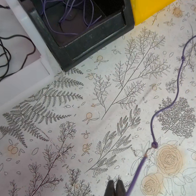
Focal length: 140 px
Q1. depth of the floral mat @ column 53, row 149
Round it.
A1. Its depth is about 7 inches.

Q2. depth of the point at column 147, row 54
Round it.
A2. Its depth is about 8 inches.

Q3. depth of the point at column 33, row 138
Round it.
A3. Its depth is about 8 inches.

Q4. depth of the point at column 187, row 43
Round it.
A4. Its depth is about 8 inches.

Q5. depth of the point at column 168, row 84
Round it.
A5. Its depth is about 8 inches.

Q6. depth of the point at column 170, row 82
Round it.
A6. Its depth is about 8 inches.

